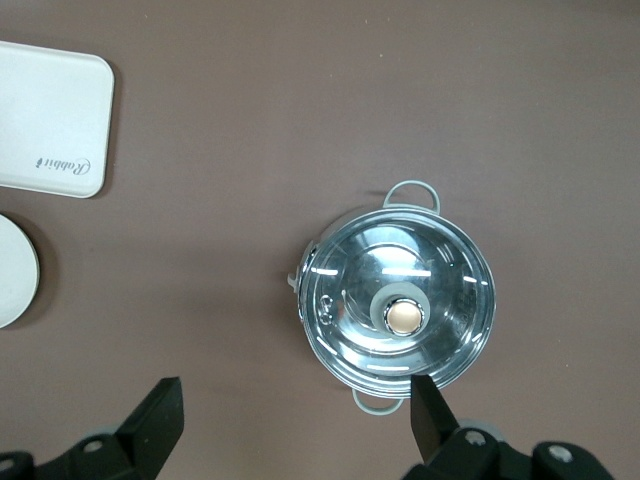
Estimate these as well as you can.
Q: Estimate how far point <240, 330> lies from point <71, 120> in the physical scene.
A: 42.7 cm.
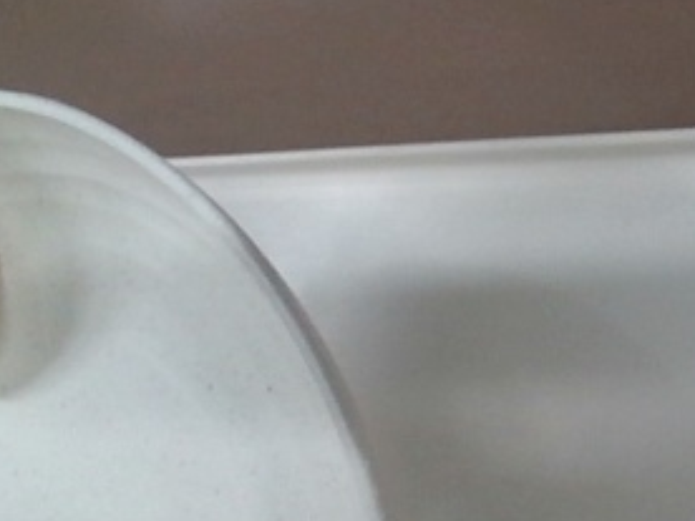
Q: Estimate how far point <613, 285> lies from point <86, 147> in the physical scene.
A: 14.0 cm.
